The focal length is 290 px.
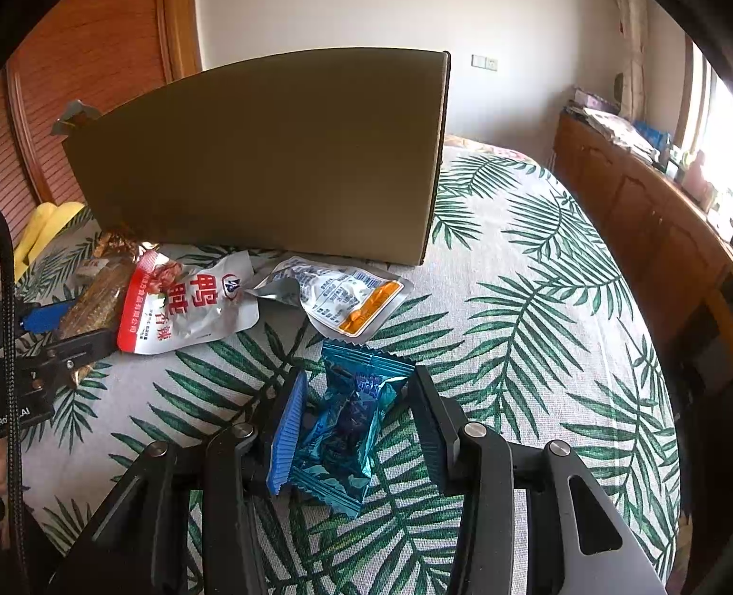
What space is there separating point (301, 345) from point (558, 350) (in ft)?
0.457

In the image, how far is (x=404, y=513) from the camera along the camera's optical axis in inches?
3.45

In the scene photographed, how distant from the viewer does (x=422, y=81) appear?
0.095 m

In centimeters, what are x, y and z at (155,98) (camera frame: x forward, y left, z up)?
(10.1, 11.5, 11.1)

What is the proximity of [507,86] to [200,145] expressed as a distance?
2065mm

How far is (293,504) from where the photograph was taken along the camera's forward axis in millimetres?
89

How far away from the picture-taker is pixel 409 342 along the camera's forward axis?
0.141 metres

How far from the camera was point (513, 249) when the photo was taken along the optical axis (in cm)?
19.3

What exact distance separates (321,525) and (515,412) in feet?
0.315

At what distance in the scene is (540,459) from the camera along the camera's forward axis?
2.57 inches

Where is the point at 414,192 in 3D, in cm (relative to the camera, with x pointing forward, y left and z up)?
(13.8, -2.4, 5.2)

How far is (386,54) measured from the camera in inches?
3.44

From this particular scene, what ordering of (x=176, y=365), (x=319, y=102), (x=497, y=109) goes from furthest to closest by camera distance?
(x=497, y=109) → (x=176, y=365) → (x=319, y=102)

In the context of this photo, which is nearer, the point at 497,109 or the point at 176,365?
the point at 176,365

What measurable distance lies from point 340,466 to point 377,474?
16 mm

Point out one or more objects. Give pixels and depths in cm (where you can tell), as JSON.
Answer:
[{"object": "grain bar", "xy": [97, 299]}, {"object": "cardboard box", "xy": [268, 157], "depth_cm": 13.2}, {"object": "crinkled teal foil candy packet", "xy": [349, 423], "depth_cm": 10.1}]

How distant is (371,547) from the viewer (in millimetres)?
78
